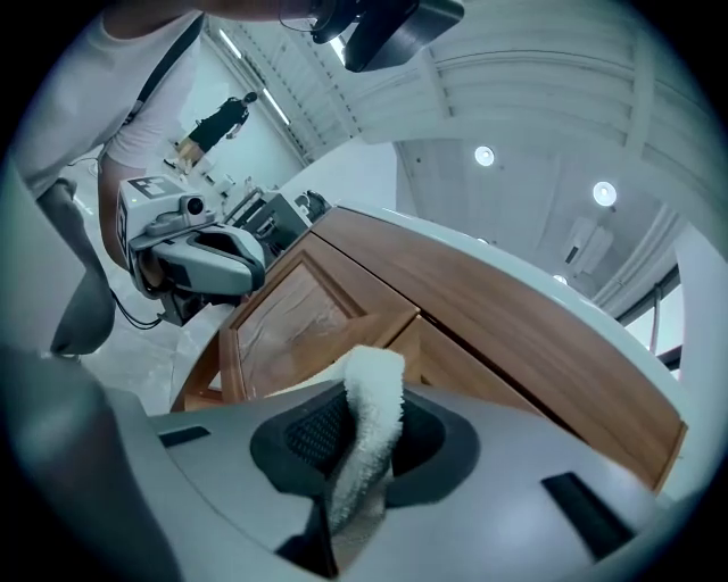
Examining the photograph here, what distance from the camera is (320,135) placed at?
345.5cm

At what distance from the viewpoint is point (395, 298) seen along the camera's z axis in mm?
159

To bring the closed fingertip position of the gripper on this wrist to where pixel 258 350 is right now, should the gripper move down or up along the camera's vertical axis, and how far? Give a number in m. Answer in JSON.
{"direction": "down", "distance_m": 0.030}

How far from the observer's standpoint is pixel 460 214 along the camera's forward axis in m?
5.863

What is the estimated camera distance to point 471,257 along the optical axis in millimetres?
149

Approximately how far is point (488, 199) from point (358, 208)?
644.8cm

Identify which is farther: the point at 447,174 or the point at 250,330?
the point at 447,174

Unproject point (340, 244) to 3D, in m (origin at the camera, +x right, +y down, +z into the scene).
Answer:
(-0.039, -0.069, 0.244)

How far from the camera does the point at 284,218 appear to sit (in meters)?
0.900

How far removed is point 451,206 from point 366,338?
7464 mm

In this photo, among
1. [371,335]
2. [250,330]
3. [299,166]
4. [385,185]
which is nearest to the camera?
[371,335]

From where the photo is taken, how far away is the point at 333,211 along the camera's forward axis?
318 millimetres

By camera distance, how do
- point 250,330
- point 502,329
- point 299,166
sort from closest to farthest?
1. point 502,329
2. point 250,330
3. point 299,166

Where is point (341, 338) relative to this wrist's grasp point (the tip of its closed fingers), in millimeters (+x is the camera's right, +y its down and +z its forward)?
(-18, -8, 56)

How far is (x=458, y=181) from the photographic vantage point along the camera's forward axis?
4872mm

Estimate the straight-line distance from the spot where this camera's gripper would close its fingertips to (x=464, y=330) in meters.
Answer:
0.085

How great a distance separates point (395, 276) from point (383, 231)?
0.081 m

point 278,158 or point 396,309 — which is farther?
point 278,158

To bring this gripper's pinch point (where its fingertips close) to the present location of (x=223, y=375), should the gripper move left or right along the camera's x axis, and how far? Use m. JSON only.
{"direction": "left", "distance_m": 0.220}

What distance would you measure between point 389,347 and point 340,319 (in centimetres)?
6.6

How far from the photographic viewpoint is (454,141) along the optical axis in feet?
12.613

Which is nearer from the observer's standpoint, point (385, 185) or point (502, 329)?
point (502, 329)

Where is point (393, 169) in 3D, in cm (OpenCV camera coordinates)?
(64.6, -311.4, 380.0)

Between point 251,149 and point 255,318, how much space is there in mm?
6366

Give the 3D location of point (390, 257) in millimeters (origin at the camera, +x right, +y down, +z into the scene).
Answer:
(26, -39, 190)

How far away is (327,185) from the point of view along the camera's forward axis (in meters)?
2.872

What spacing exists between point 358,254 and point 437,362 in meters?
0.155
